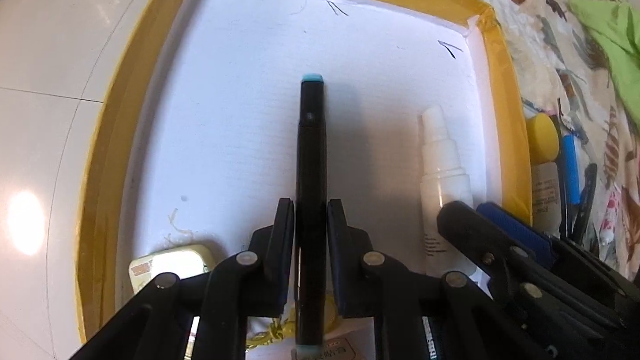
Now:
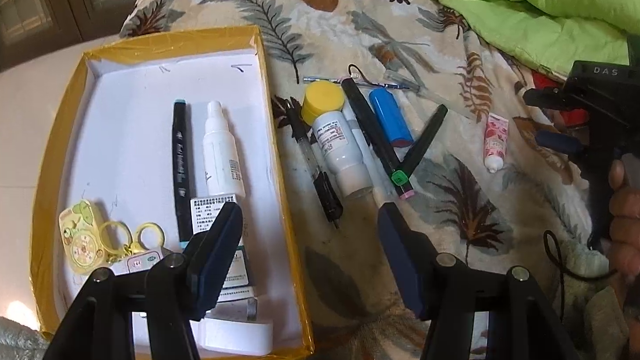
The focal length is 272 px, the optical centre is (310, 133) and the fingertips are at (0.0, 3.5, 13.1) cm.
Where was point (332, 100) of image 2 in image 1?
[553, 146]
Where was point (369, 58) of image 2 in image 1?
[562, 89]
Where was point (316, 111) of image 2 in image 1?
[539, 157]
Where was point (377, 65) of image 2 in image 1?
[566, 100]
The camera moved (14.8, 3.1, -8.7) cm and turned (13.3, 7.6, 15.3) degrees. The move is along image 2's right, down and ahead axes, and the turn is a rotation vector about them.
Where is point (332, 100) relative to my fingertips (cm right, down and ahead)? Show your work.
Same point in image 1: (553, 146)
Lens distortion: too large to triangulate
Estimated depth ≈ 26.0 cm
Right of the camera = (x − centre x) × depth ÷ focal length = (332 − 310) × 26.0 ÷ 272 = 2.1 cm
Down from the camera = (y − centre y) × depth ÷ focal length = (100 − 133) × 26.0 ÷ 272 = -3.2 cm
Offset = (right, down, depth) − fingertips = (2.1, -3.2, 26.0) − (0.0, 3.5, 13.1) = (2.1, -6.7, 12.9) cm
If I closed now, would that point be between the fingertips? no
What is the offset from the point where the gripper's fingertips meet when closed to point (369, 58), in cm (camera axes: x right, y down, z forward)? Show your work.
Same point in image 1: (562, 89)
Lens distortion: too large to triangulate
Estimated depth ≈ 32.2 cm
Right of the camera ≈ 7.4 cm
Down from the camera ≈ -9.3 cm
Offset = (right, down, depth) − fingertips = (7.4, -9.3, 32.2) − (0.0, 3.5, 13.1) = (7.4, -12.8, 19.1) cm
If I closed now, would that point be between the fingertips? no
